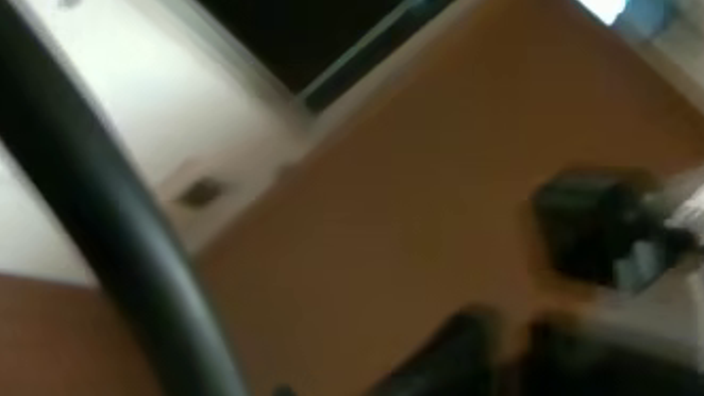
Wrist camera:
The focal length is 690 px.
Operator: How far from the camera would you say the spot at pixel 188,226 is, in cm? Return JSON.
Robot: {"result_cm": 102.0}
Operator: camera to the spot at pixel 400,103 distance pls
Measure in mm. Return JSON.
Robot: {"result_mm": 1059}
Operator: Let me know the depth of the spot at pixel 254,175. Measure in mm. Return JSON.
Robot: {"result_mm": 1028}
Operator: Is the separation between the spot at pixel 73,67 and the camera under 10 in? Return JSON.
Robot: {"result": false}
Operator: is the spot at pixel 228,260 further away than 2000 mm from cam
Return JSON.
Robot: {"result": false}
